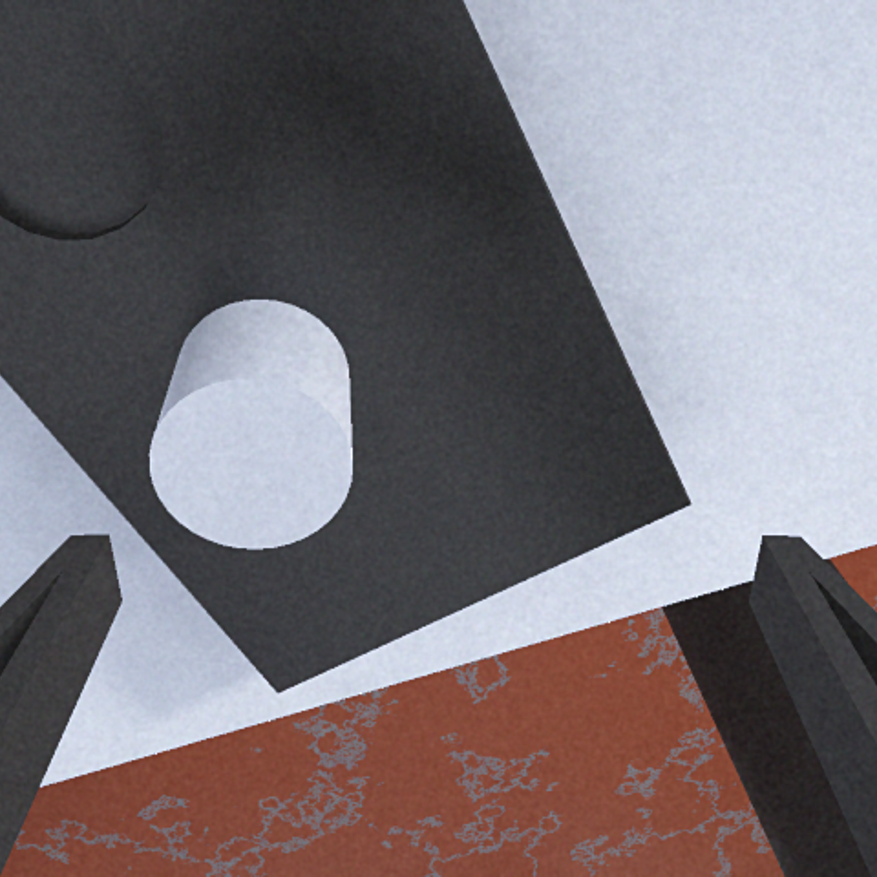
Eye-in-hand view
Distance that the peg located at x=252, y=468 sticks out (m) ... 0.03
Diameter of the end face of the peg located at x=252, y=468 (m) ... 0.03
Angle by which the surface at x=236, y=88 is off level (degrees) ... 0
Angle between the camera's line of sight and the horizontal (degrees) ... 59
